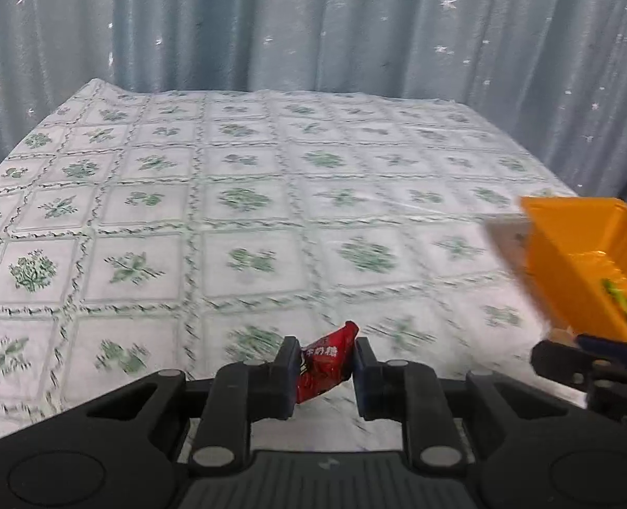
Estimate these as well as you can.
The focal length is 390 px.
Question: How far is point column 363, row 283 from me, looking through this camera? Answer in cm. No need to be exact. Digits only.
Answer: 32

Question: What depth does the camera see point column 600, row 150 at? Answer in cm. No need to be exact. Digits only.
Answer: 100

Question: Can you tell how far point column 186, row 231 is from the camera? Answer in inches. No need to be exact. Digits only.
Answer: 13

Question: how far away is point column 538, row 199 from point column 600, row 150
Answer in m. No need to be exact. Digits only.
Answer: 1.03

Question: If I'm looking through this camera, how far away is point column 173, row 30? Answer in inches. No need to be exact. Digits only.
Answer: 24

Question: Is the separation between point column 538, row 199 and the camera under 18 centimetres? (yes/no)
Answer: No

